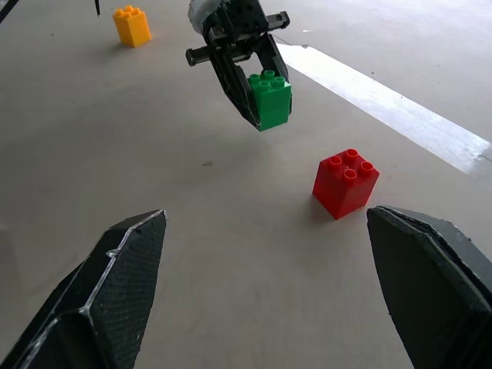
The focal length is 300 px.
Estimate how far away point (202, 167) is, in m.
0.26
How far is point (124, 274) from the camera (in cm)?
6.9
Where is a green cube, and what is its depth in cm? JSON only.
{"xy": [272, 92], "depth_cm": 24.8}
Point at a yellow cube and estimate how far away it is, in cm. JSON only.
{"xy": [131, 21], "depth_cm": 40.1}
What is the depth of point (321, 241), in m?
0.21
